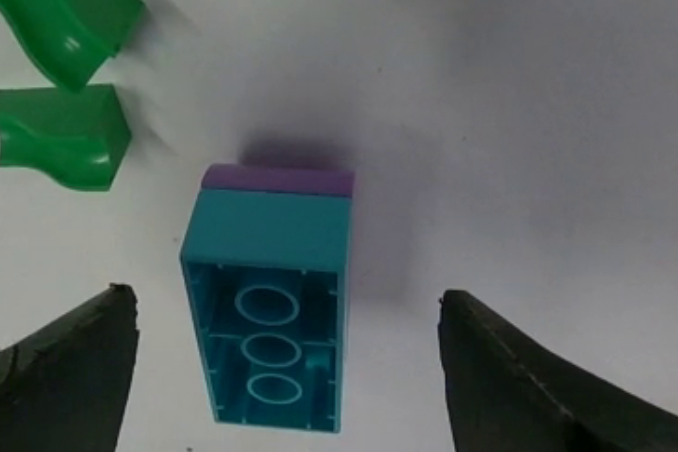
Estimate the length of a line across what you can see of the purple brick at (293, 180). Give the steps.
Physical size ≈ 3.1 cm
Endpoints: (206, 175), (353, 184)
Size in the image = √((353 − 206)² + (184 − 175)²) = 147 px
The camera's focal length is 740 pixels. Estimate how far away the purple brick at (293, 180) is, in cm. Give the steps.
Distance from the camera = focal length × physical size / size in the image = 740 × 3.1 / 147 = 15.6 cm
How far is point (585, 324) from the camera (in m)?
0.206
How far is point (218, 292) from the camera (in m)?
0.154
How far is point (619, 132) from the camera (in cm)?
15.8
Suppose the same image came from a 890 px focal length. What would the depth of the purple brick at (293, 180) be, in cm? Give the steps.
Distance from the camera = focal length × physical size / size in the image = 890 × 3.1 / 147 = 18.8 cm
